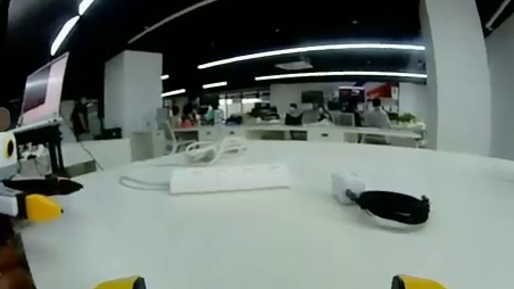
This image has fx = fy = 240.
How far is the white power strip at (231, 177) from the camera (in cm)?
41.0
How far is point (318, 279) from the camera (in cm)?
17.0
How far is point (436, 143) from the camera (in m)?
2.544
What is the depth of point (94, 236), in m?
0.227
